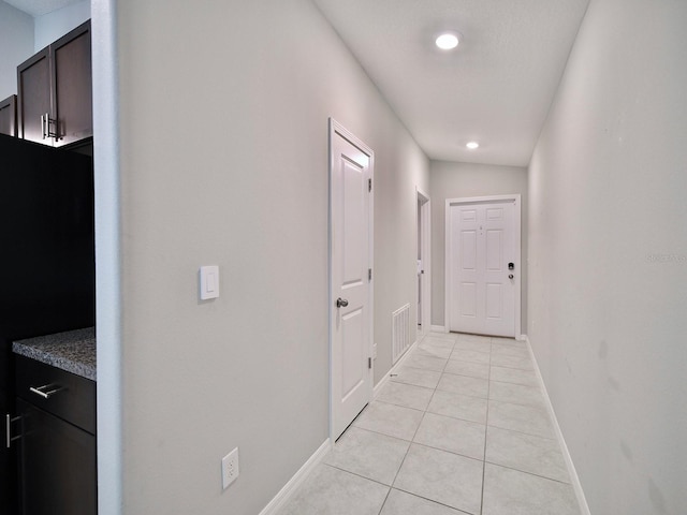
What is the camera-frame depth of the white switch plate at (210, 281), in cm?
124.0
